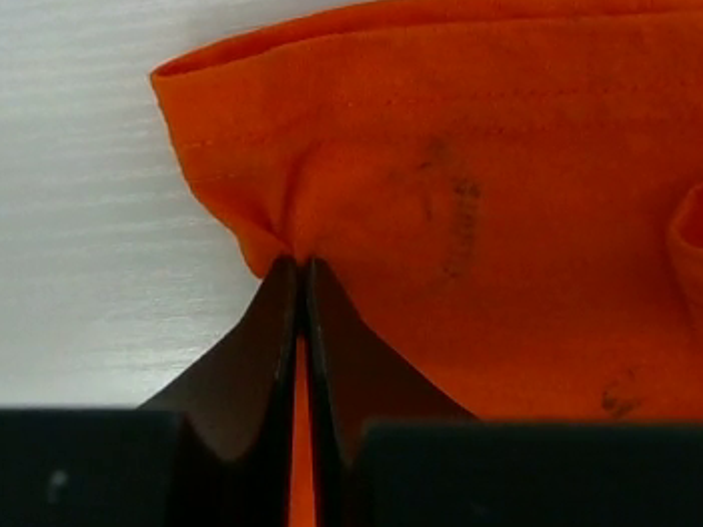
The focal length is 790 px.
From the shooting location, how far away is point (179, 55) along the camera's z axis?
0.455 feet

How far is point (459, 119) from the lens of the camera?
0.139 metres

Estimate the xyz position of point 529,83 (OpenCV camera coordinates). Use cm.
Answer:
(3.1, -3.1, 13.6)

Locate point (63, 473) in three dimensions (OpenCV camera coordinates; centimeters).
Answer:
(-1.2, 0.9, 3.4)

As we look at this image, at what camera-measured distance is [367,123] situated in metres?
0.139

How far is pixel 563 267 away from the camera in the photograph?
14.7 centimetres

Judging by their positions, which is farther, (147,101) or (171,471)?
(147,101)

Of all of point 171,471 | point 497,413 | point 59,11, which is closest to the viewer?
point 171,471

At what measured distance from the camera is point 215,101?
0.451ft

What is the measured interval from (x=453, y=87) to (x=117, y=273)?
7.4cm

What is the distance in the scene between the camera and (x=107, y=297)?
0.155 m

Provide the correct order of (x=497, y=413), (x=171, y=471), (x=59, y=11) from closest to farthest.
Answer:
(x=171, y=471), (x=59, y=11), (x=497, y=413)

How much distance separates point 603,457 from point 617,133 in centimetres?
11.4

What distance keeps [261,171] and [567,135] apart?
0.181 feet

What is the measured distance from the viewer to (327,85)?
0.449 ft

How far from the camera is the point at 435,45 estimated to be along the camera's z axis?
0.134 metres

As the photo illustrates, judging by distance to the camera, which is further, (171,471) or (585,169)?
(585,169)

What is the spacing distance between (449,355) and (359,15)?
0.217ft

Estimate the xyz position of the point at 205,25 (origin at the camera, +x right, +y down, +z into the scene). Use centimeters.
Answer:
(-2.6, -4.3, 13.7)

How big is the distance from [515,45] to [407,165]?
0.092ft

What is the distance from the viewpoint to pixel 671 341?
0.152m

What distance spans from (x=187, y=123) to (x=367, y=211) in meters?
0.036

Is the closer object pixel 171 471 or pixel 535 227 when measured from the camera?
pixel 171 471
